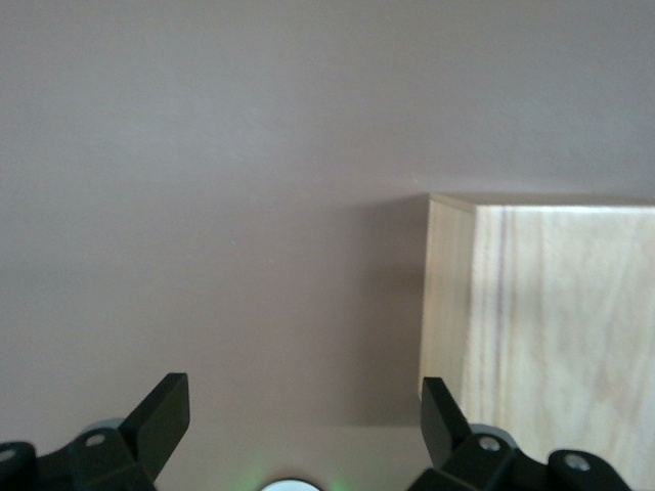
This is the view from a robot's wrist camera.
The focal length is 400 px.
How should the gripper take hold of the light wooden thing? Grip it firmly by opposite sides, if they fit between the fingers
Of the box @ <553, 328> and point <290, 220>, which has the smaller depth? the box @ <553, 328>
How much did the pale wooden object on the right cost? I can't tell its price from the photo.
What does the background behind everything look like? A plain, smooth greyish surface
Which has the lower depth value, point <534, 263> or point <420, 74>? point <534, 263>
